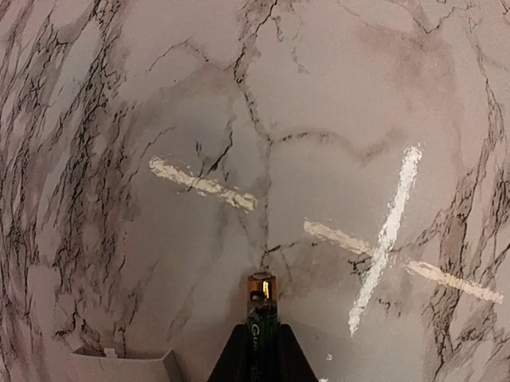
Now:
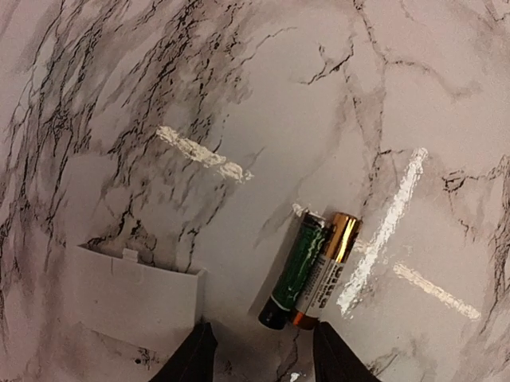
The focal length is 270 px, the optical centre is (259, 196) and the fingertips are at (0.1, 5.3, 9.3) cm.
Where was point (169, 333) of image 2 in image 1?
out of view
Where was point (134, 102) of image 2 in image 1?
[60, 223]
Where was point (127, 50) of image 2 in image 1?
[48, 172]
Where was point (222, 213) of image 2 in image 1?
[138, 315]
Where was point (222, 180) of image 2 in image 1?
[132, 290]
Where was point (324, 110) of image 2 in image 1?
[205, 216]
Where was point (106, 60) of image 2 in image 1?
[35, 181]
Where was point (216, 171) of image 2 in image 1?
[126, 282]
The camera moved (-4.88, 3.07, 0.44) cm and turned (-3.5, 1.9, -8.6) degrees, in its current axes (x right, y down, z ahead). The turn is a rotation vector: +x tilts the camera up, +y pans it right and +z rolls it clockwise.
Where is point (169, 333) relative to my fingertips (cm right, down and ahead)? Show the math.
Match in image 1: out of view, so can't triangulate
Estimated depth ≈ 8.9 cm
Right of the camera ≈ -3.4 cm
Down from the camera ≈ 5.2 cm
From the fingertips = (right, down, depth) − fingertips = (-3.4, 5.2, 8.9) − (0.1, 5.3, 9.3) = (-3.5, -0.1, -0.4) cm
Would closing now pinch that exact spot? maybe
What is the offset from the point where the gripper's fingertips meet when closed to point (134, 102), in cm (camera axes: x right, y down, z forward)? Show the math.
Match in image 1: (60, 223)
Lens distortion: too large to triangulate
Estimated depth ≈ 9.8 cm
Right of the camera ≈ -5.2 cm
Down from the camera ≈ -3.9 cm
From the fingertips = (right, down, depth) − fingertips = (-5.2, -3.9, 9.8) − (0.1, 5.3, 9.3) = (-5.3, -9.2, 0.5) cm
Would closing now pinch that exact spot? no
